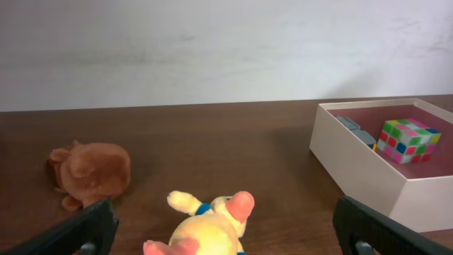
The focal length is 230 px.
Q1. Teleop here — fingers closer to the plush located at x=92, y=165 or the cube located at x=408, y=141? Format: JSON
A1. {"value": "plush"}

